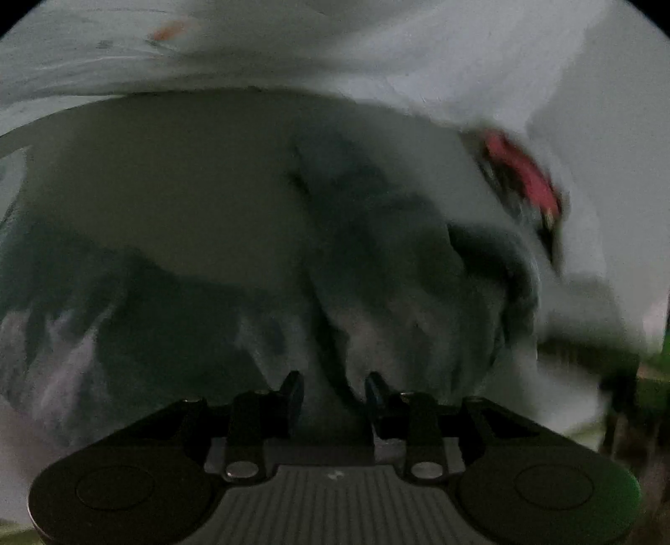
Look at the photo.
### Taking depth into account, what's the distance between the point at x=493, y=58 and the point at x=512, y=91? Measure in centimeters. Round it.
about 10 centimeters

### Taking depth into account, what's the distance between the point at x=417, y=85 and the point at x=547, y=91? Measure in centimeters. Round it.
about 35 centimeters

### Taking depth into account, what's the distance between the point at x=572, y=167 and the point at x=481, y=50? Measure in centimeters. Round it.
about 42 centimeters

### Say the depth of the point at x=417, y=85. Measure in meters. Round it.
about 0.48 meters

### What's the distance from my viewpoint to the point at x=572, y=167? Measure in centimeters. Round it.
about 59 centimeters

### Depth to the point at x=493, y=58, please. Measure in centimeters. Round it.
about 41 centimeters

